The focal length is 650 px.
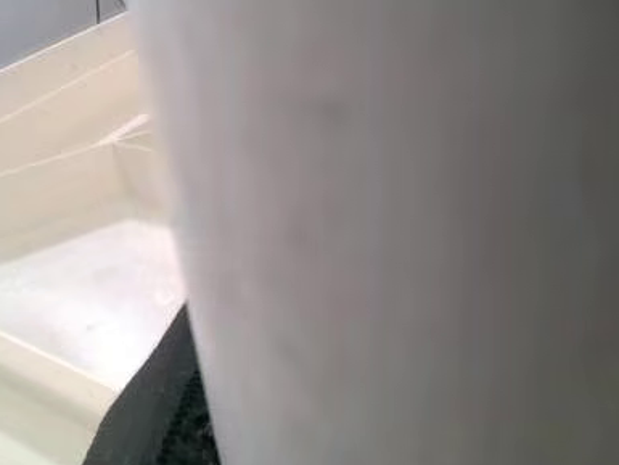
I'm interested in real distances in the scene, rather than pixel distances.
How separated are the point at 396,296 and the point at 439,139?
0.045ft

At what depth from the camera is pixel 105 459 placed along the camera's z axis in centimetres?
6.5

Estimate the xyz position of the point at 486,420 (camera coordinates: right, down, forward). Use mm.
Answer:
(15, 16, 57)

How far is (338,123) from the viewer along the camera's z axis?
0.158ft

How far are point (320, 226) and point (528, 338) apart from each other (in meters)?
0.02

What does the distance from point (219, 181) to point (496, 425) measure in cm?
3.2

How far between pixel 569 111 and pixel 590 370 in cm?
2.3

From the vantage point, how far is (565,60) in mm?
42

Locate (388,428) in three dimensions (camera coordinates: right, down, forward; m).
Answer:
(0.007, 0.017, 0.059)

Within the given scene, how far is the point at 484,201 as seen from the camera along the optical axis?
48mm

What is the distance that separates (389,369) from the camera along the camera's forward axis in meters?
0.06

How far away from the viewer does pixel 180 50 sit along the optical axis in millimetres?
53

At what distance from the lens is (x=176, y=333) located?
7.3 cm

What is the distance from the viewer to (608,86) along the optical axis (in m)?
0.04

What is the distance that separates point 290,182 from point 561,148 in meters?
0.02

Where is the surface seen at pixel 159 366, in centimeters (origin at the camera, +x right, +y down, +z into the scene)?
(-1.6, 1.4, 7.1)

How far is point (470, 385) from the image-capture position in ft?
0.18

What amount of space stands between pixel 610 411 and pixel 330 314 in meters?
0.03
